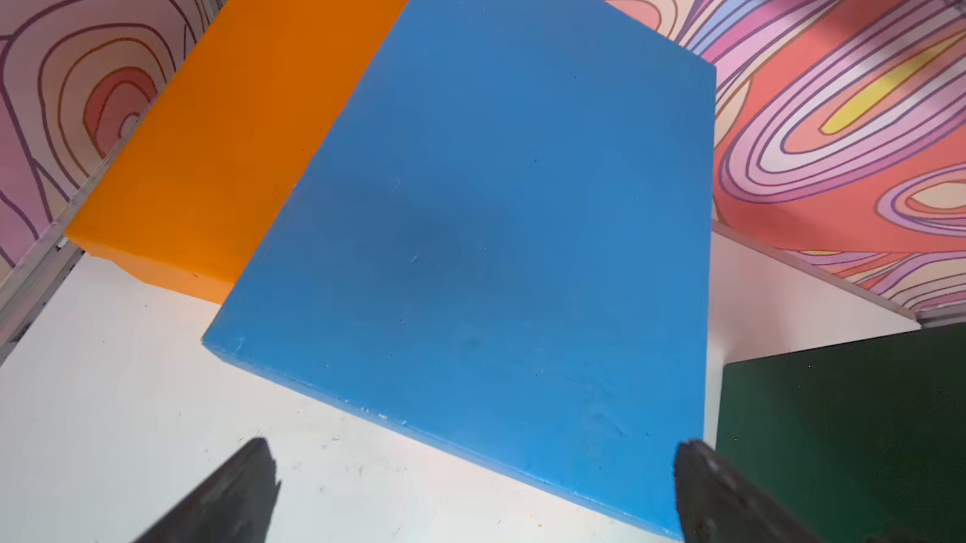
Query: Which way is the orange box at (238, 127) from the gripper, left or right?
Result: left
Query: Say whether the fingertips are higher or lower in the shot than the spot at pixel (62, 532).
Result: higher
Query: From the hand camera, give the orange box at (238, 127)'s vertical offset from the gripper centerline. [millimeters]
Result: 9mm up
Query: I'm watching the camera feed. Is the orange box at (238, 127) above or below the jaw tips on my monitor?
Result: above
